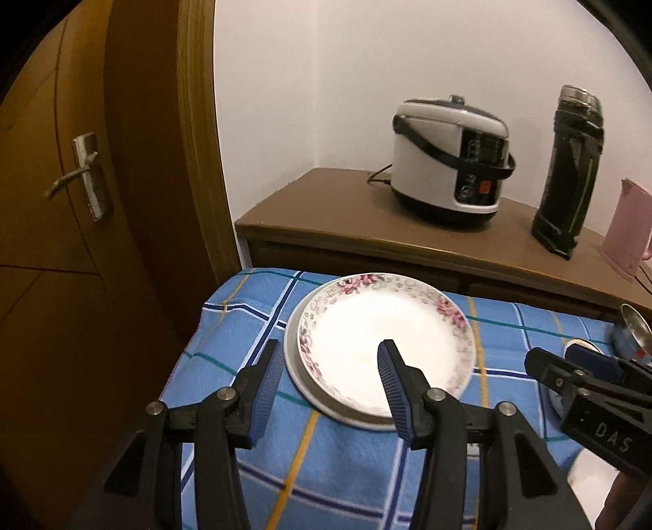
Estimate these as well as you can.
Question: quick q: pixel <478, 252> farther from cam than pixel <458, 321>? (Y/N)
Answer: Y

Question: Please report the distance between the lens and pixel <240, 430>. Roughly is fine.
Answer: approximately 6cm

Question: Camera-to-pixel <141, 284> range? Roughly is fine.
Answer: approximately 41cm

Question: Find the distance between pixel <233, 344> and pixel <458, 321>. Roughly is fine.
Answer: approximately 24cm

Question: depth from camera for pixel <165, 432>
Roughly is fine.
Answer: approximately 6cm

